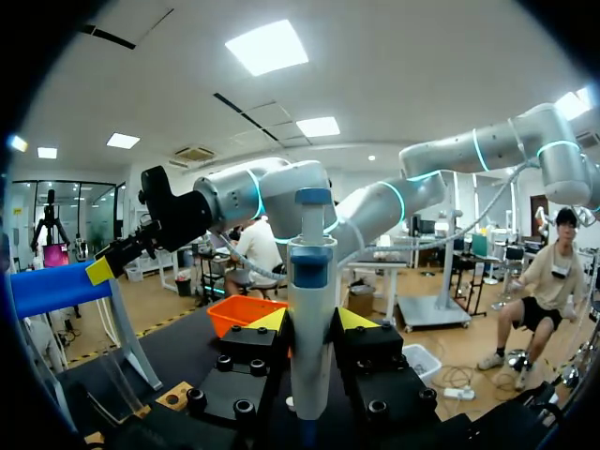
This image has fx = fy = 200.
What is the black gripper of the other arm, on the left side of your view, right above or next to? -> It is next to a blue bar-like object on a grey frame.
Has the point at (311, 281) got more than 0.04 m of space between it and the camera? -> yes
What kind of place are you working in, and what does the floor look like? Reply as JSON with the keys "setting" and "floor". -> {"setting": "indoor robotics lab or workshop", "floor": "tan or light brown"}
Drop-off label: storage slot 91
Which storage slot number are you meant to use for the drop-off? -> The drop-off is storage slot 91.
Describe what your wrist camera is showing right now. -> Your black gripper jaws with yellow tips hold a white and blue cylindrical object over a dark work surface, with silver robot arms, an orange bin and seated people in a bright lab behind it.
